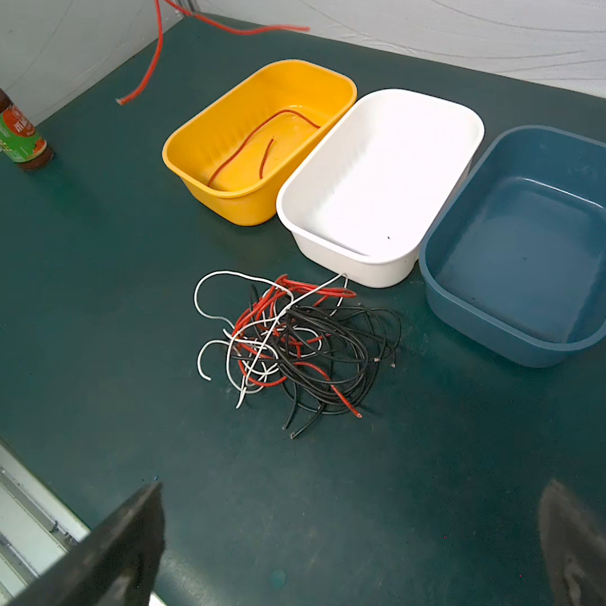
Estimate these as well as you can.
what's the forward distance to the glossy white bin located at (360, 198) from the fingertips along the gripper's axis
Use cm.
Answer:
Depth-wise, along the approach, the glossy white bin located at (360, 198) lies in front of the fingers by 41.2 cm.
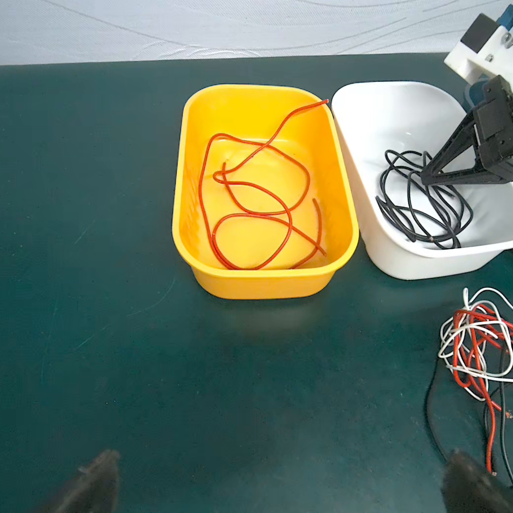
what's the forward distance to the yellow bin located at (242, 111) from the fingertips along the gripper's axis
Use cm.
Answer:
Depth-wise, along the approach, the yellow bin located at (242, 111) lies in front of the fingers by 38.6 cm.
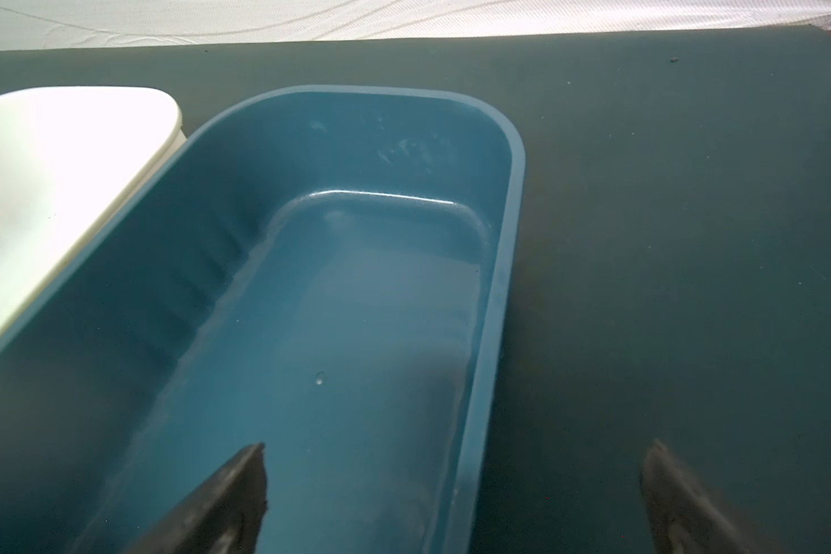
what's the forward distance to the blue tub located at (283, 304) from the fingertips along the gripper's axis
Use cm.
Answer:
Depth-wise, along the approach, the blue tub located at (283, 304) lies in front of the fingers by 10.4 cm.
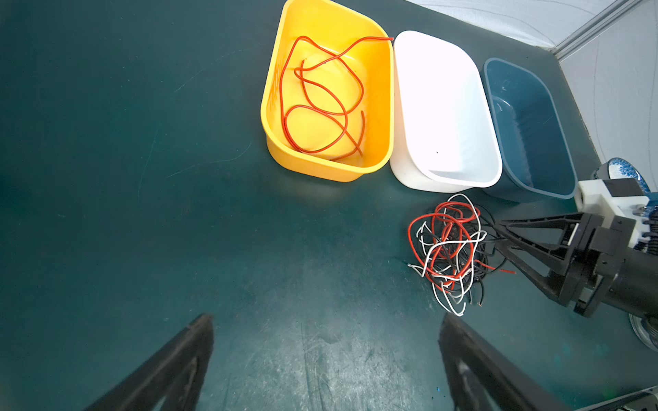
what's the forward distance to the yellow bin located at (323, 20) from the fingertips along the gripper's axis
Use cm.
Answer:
Depth-wise, along the approach, the yellow bin located at (323, 20) lies in front of the fingers by 36.2 cm.
